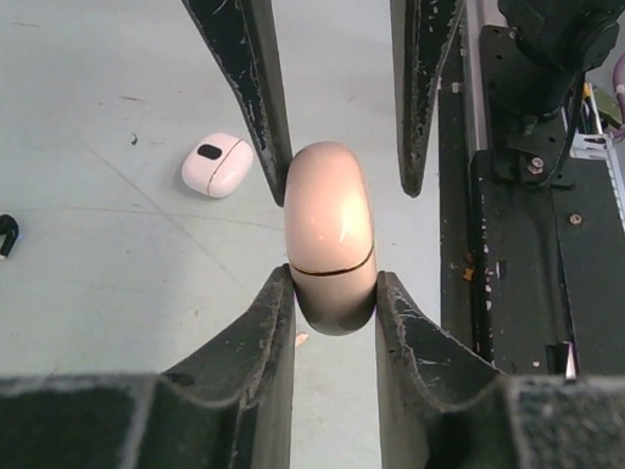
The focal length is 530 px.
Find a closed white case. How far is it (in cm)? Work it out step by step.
Pixel: (218, 163)
Endpoints: (195, 190), (239, 138)
Span in the image = sqrt((239 - 195)^2 + (190 - 138)^2) = 68 px
True span ≈ 5.3 cm
Depth = focal length * true span / span in the image = 530 * 5.3 / 68 = 41.3 cm
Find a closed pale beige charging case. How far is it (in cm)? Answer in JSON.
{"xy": [329, 230], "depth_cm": 12.5}
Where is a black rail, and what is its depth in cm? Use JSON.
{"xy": [525, 230], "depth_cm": 41.3}
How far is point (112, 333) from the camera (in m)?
0.34
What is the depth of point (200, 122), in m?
0.44
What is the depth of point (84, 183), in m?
0.40
